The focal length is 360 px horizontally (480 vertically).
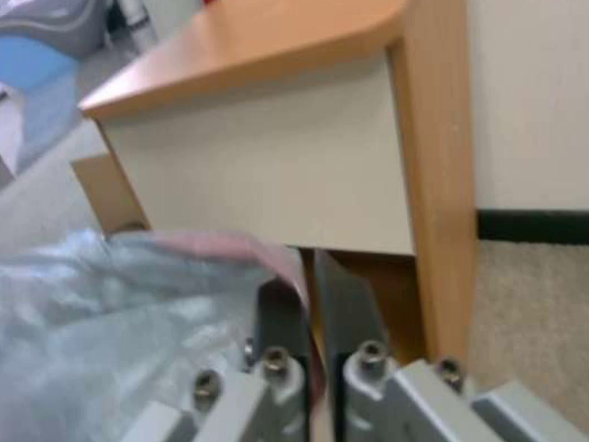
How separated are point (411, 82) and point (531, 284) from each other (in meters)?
0.474

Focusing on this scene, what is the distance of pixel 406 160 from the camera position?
31.9 centimetres

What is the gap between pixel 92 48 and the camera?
4480 millimetres

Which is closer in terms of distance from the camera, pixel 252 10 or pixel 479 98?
pixel 252 10

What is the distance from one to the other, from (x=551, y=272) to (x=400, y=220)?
0.427m

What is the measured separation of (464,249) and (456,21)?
23.7cm

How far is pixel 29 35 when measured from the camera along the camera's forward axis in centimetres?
412.4

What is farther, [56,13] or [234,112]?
[56,13]

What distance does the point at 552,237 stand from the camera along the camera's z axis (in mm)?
663

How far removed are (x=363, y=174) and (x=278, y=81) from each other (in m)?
0.101

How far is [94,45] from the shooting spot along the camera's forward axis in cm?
449.8

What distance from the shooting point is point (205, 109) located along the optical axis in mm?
374

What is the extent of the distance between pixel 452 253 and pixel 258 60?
31.1 cm

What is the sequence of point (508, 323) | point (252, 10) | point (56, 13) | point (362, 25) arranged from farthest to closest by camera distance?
point (56, 13) → point (508, 323) → point (252, 10) → point (362, 25)

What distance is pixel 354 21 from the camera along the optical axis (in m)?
0.280

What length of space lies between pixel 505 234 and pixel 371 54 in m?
0.564

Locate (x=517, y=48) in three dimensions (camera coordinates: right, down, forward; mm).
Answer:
(337, -196, 565)

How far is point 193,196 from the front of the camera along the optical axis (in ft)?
1.501

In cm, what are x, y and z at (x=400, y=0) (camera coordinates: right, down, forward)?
(7.9, -12.3, 27.7)

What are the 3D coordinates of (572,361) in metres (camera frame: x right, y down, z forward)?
(0.394, 0.150, 0.519)

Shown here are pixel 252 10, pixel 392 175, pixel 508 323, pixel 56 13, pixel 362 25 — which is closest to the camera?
pixel 362 25

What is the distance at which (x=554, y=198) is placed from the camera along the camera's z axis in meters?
0.651

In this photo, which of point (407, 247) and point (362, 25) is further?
point (407, 247)
